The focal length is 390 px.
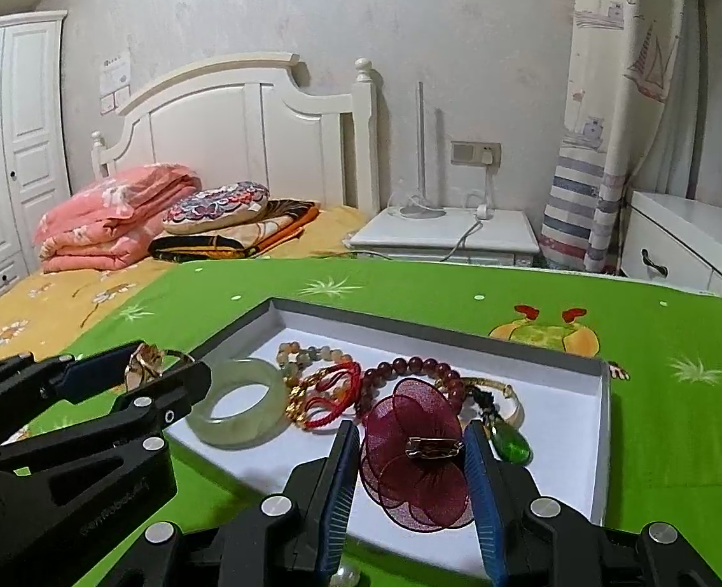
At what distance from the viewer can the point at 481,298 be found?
0.395 metres

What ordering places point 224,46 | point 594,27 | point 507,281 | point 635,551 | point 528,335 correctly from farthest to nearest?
1. point 224,46
2. point 594,27
3. point 507,281
4. point 528,335
5. point 635,551

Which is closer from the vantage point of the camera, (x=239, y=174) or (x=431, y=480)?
(x=431, y=480)

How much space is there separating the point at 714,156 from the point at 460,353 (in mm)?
938

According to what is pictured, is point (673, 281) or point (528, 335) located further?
point (673, 281)

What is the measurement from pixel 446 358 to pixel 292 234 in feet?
3.370

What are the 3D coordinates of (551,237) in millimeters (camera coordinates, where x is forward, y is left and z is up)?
(1020, -536, 172)

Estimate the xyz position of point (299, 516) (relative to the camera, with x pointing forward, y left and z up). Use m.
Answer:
(0.073, 0.014, -0.046)

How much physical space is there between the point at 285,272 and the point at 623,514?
45.1 centimetres

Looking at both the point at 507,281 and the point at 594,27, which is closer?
the point at 507,281

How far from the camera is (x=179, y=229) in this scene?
1.142m

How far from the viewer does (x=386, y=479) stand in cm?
10.2

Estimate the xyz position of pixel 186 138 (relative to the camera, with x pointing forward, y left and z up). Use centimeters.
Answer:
(153.9, 79.1, 70.0)

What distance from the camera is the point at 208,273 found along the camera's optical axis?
541 millimetres

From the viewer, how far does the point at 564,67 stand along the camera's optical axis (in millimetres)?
1055

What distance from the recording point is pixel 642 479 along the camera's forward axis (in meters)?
0.170

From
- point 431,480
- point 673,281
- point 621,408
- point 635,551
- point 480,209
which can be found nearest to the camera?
point 635,551

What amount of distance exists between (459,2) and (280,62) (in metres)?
0.680

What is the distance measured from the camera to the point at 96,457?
8.9 cm

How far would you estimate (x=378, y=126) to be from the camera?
53.14 inches

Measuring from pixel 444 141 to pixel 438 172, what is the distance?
121 millimetres

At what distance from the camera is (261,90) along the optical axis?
1367mm

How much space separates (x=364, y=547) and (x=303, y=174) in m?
1.467
